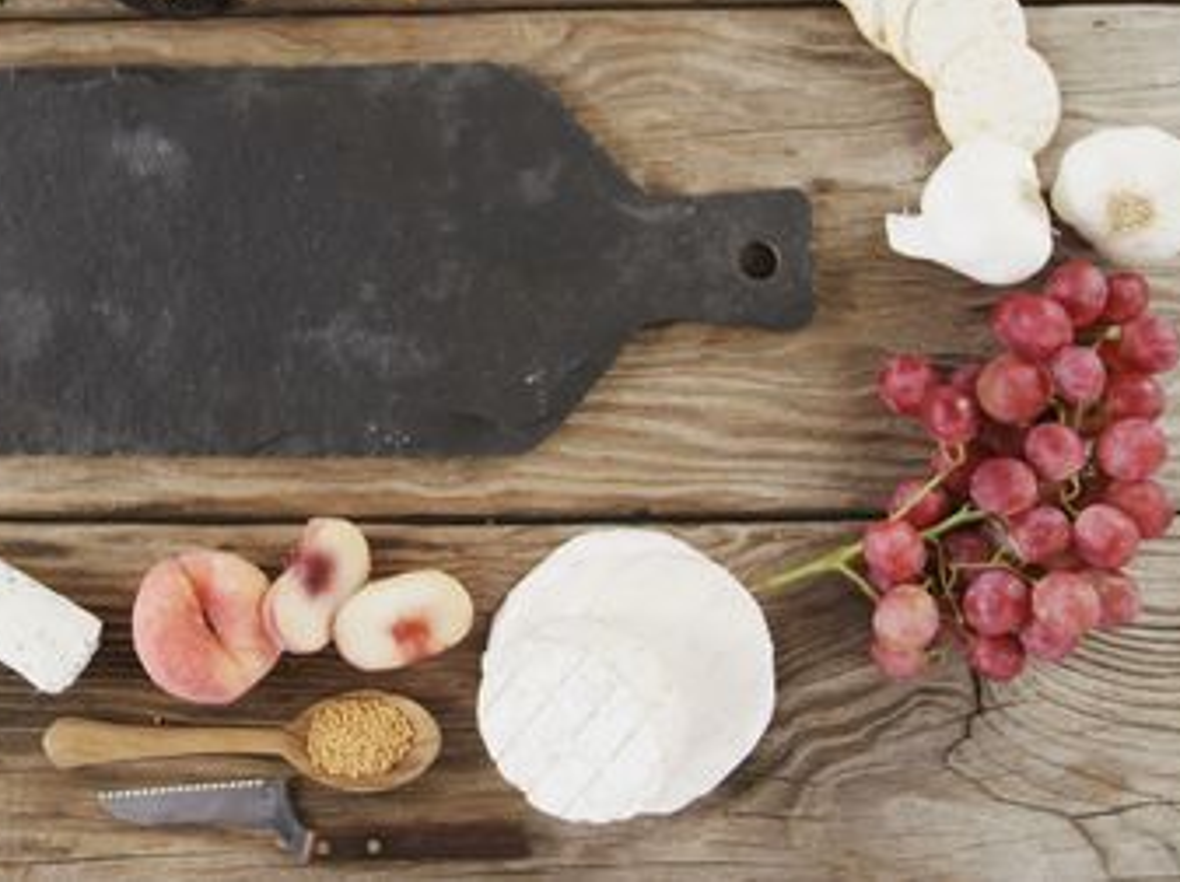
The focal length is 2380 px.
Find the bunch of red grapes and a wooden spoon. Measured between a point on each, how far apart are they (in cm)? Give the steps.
Bunch of red grapes: pixel (1027, 481), depth ≈ 97.4 cm
Wooden spoon: pixel (243, 743), depth ≈ 103.7 cm
Gap across the image ≈ 34.5 cm
Depth gap = 103.7 - 97.4 = 6.3 cm
Total distance = √(gap across the image² + depth gap²) = √(34.5² + 6.3²) = 35.1 cm
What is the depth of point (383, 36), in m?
1.076
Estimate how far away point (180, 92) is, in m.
1.071
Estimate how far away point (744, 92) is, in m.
1.067
